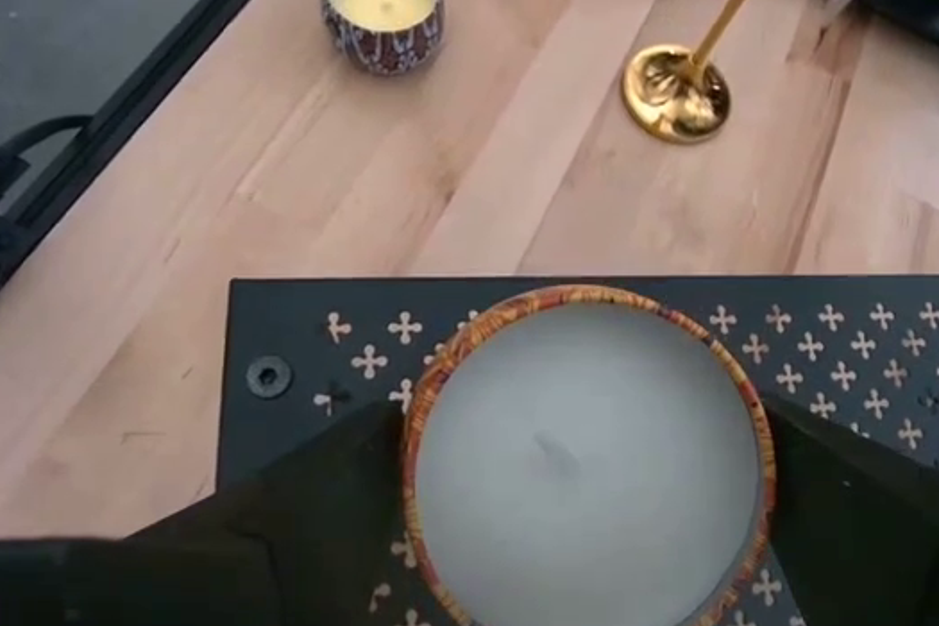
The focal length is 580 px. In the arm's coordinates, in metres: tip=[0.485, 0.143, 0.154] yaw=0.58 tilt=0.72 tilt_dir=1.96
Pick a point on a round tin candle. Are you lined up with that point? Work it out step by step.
Round tin candle: at (582, 449)
Going straight down, the gripper lands at: (574, 419)
Error right in the image ≈ -0.002 m
Error up in the image ≈ -0.007 m
Image right, in the arm's axes = (cos(yaw), sin(yaw)) = (cos(0.58), sin(0.58)) = (0.836, 0.548)
Image up, in the arm's axes = (-sin(yaw), cos(yaw)) = (-0.548, 0.836)
Move = error right * image right + error up * image up = -0.002 * (0.836, 0.548) + (-0.007) * (-0.548, 0.836) = (0.002, -0.007) m
Goal = tip + move = (0.485, 0.143) + (0.002, -0.007) = (0.487, 0.136) m
Distance to move = sqrt(0.002^2 + (-0.007)^2) = 0.007 m
Lined up (within 0.02 m)? 0.007 < 0.02, so yes
